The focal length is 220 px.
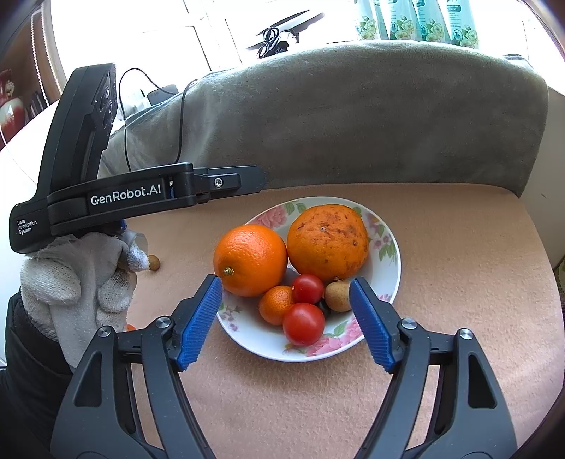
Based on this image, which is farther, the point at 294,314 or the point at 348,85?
the point at 348,85

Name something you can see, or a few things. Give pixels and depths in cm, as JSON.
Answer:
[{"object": "brown longan", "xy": [337, 294], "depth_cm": 16.0}, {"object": "small mandarin", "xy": [275, 303], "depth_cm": 16.7}, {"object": "floral white plate", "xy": [388, 268], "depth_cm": 16.8}]

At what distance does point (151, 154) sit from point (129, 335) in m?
0.34

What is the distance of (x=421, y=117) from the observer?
179 mm

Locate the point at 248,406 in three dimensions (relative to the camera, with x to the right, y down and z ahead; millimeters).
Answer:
(-30, 154, 133)

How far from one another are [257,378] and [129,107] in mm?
466

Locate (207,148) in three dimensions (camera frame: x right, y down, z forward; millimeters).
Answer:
(-103, -101, 269)

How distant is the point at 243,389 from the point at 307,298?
10.3 cm

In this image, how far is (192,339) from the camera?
72mm

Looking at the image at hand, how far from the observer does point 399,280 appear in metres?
0.15

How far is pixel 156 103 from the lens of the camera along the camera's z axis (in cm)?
31.4

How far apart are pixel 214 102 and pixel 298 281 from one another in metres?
0.23

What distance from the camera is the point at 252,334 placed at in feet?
0.54

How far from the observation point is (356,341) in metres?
0.13

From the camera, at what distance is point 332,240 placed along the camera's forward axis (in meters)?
0.17

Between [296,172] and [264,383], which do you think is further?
[296,172]

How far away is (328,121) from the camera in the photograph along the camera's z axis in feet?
0.72

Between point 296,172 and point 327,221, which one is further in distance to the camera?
point 296,172
